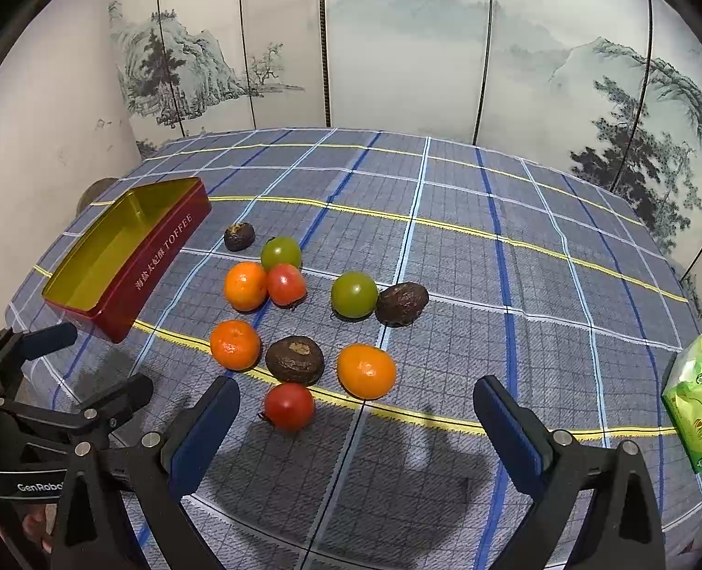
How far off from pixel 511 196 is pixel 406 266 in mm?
251

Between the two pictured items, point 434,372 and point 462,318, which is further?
point 462,318

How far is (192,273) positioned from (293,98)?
3.108ft

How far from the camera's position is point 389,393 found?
18.6 centimetres

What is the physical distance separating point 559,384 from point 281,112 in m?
1.218

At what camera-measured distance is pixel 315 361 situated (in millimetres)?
182

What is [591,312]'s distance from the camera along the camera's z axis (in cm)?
22.1

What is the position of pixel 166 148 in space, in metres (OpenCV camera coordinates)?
(-0.550, -0.413, 0.646)

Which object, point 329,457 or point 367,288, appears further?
point 367,288

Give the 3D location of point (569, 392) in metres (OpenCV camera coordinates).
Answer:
(0.180, 0.087, 0.170)

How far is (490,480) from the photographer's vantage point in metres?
0.137

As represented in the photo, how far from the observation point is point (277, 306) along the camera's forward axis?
0.787ft

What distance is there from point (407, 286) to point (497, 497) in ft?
0.559

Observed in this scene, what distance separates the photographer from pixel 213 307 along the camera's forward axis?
0.239 metres

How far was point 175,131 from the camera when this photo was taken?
1.218m

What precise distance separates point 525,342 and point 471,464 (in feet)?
0.375

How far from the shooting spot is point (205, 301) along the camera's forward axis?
0.246 m

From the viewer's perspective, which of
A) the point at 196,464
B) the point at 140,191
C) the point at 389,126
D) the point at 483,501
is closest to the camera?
the point at 196,464

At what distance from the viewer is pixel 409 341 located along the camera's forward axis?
0.214 meters

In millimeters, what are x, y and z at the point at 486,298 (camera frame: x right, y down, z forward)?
(124, 12, 240)

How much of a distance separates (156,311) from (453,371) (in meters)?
0.282

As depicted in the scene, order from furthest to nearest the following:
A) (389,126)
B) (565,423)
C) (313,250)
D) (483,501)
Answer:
(389,126) > (313,250) > (565,423) > (483,501)
